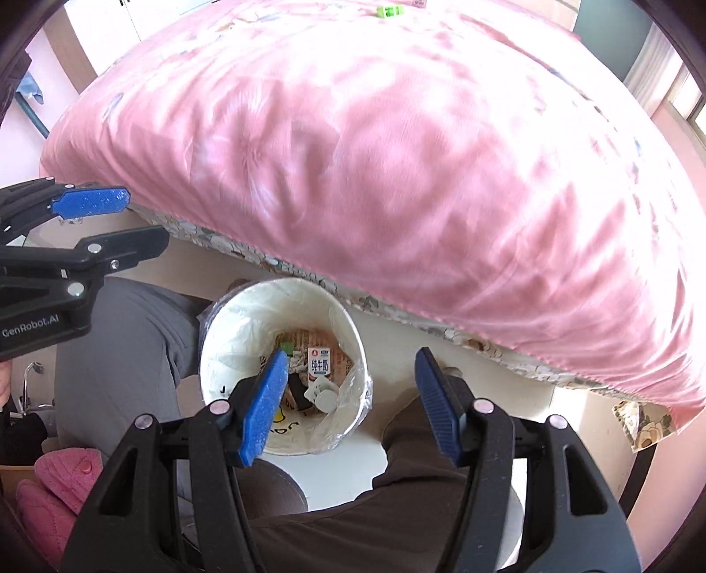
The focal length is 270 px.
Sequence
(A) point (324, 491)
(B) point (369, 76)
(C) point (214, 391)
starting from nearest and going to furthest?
(B) point (369, 76) → (C) point (214, 391) → (A) point (324, 491)

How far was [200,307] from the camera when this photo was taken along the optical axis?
42.8 centimetres

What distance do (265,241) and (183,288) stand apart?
0.587 m

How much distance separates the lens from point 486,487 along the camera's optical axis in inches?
1.70

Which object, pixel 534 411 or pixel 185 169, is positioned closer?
pixel 185 169

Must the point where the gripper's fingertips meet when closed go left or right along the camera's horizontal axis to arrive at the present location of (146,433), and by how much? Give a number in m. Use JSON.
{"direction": "left", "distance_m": 0.062}

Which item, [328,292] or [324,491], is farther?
[324,491]

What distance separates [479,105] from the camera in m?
0.150

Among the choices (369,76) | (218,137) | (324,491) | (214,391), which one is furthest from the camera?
(324,491)

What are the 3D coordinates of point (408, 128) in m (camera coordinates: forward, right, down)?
(0.154, 0.039, -0.106)

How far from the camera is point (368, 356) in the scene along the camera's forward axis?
0.626 metres

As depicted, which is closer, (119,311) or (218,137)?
(218,137)

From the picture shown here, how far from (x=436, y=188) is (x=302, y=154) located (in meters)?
0.096

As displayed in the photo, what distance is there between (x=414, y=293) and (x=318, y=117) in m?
0.161

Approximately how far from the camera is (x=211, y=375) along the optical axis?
14.03 inches

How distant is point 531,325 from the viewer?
0.618 ft

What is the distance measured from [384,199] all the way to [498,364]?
0.622 metres

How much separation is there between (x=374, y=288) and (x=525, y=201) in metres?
0.152

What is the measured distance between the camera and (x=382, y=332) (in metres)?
0.641

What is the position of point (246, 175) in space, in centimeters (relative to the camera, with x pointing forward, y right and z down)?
(19.6, -8.5, -9.3)

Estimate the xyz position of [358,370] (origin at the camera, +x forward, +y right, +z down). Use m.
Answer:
(0.333, 0.010, 0.103)

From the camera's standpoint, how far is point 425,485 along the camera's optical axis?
0.221 metres

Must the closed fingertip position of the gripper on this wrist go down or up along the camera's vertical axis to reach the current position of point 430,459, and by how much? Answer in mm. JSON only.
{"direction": "down", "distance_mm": 174}

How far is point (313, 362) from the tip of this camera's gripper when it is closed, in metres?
0.461

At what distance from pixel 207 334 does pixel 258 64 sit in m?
0.349

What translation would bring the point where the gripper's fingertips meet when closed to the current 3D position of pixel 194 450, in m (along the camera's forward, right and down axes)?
(-0.075, -0.043, 0.007)

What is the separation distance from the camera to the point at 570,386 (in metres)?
0.309
